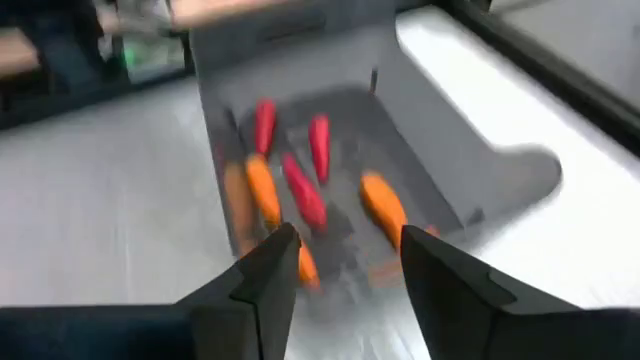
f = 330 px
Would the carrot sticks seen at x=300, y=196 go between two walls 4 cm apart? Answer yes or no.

yes

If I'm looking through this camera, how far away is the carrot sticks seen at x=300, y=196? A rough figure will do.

9 in from the camera.

